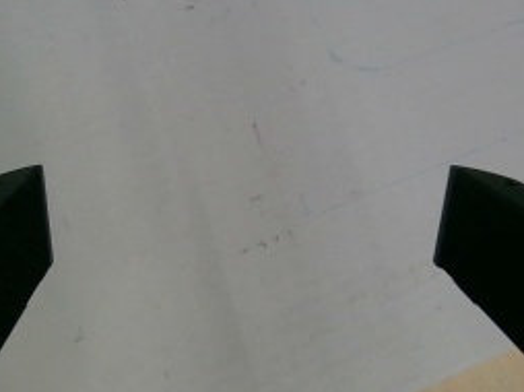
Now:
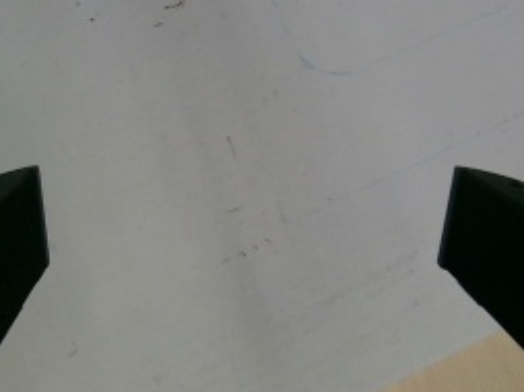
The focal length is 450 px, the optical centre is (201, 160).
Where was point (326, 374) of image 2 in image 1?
[345, 378]
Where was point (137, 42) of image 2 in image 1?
[167, 23]
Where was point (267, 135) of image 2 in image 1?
[293, 124]
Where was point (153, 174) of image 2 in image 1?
[176, 155]
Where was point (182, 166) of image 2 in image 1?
[206, 149]
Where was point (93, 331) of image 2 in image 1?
[102, 316]
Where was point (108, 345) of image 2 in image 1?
[116, 333]
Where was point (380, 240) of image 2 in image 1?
[403, 240]
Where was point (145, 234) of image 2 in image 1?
[163, 217]
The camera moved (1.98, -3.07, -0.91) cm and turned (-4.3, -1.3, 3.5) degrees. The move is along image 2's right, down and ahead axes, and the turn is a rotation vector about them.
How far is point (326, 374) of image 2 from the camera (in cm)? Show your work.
Match in image 1: (345, 378)
Lens distortion: small
Corrected for the turn = (345, 378) rotated by (4.3, 1.3, -3.5) degrees = (363, 330)
Disparity in y = 330 - 374 = -44 px
Pixels from centre = 330 - 160 = 170 px
Depth = (focal length · move down - pixels from centre · move ahead) / disparity = (450 · (-3.07) - 170 · (-0.91)) / (-44) = (-1381.5 - (-154.7)) / (-44) = -1226.8 / (-44) = 27.9 cm
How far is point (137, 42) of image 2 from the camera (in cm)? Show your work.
Match in image 1: (167, 23)
Lens distortion: small
Corrected for the turn = (167, 23) rotated by (4.3, 1.3, -3.5) degrees = (167, -12)
Disparity in y = -12 - 42 = -54 px
Pixels from centre = -12 - 160 = -172 px
Depth = (focal length · move down - pixels from centre · move ahead) / disparity = (450 · (-3.07) - (-172) · (-0.91)) / (-54) = (-1381.5 - 156.52) / (-54) = -1538.02 / (-54) = 28.5 cm
